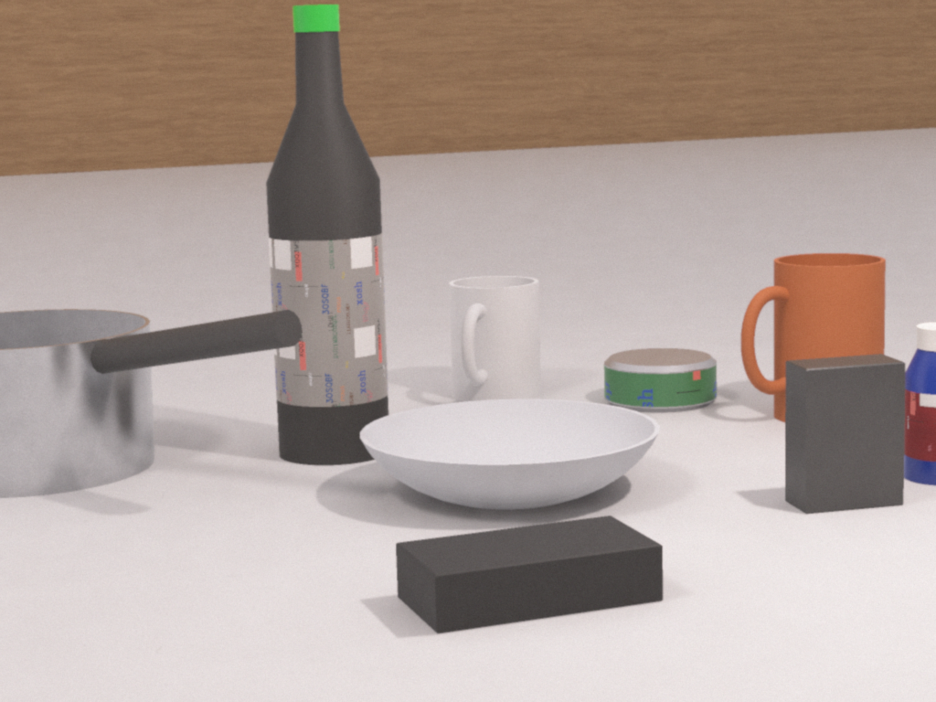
the box seen at (845, 432)_width: 6.8 cm.
the bowl depth: 116.7 cm.
the box seen at (845, 432) depth: 102.9 cm.
